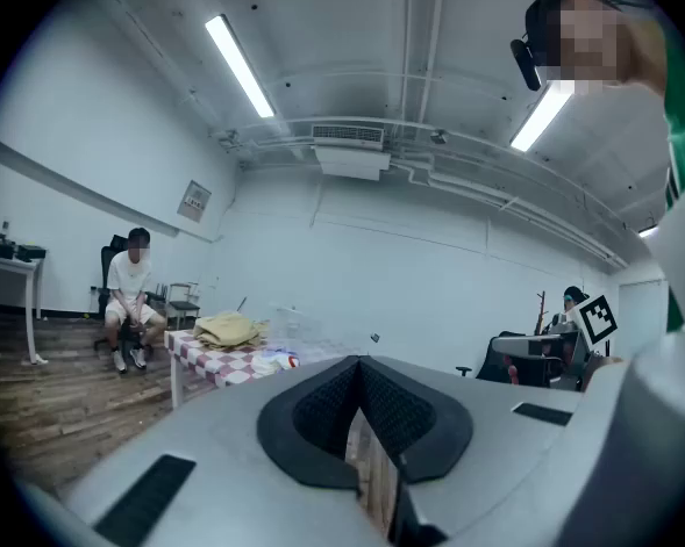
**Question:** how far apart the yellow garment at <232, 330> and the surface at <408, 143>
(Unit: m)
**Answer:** 2.62

